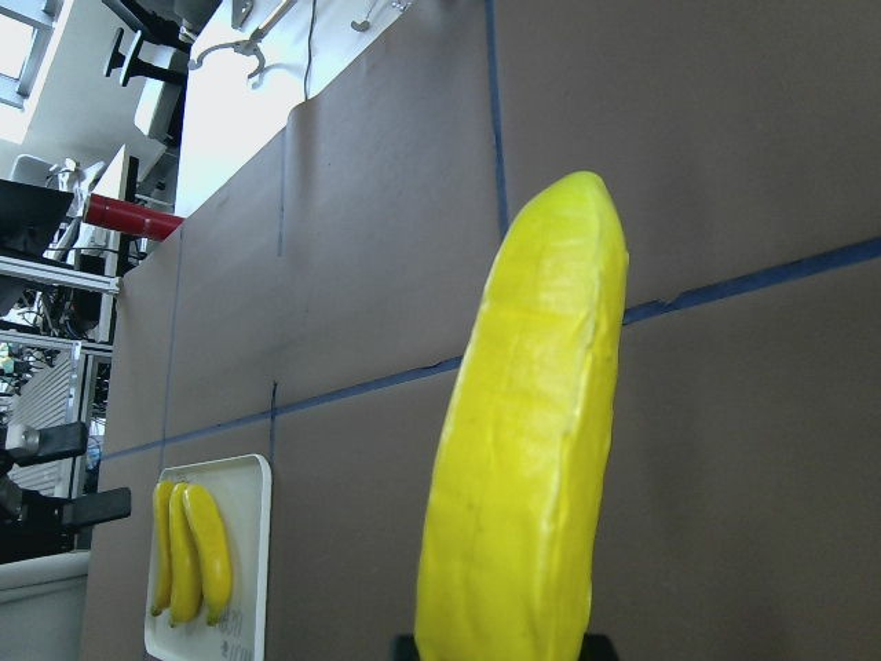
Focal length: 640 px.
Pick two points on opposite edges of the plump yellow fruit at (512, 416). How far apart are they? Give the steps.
Actual size ≈ 3.1 cm
Endpoints: (449, 409), (610, 428)
Size in pixels = √((610 - 449)² + (428 - 409)²) = 162 px
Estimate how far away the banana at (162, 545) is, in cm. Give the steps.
Actual size ≈ 18.2 cm
Endpoints: (161, 612), (163, 481)
Size in pixels = √((163 - 161)² + (612 - 481)²) = 131 px
Depth = focal length · actual size / size in pixels = 640 · 18.2 / 131 = 88.9 cm
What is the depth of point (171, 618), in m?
0.85
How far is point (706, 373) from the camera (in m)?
0.37
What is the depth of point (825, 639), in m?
0.30
